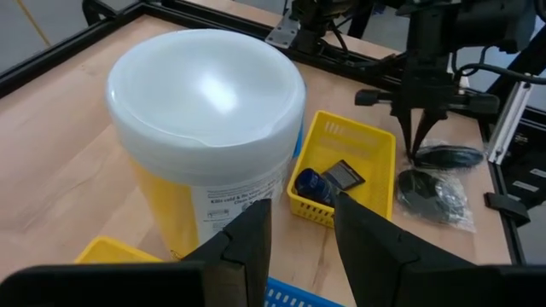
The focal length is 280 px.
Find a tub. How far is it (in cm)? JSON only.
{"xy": [205, 111], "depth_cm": 13.1}
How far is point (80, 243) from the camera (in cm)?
28.3
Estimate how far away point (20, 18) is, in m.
1.940
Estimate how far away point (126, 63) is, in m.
0.143
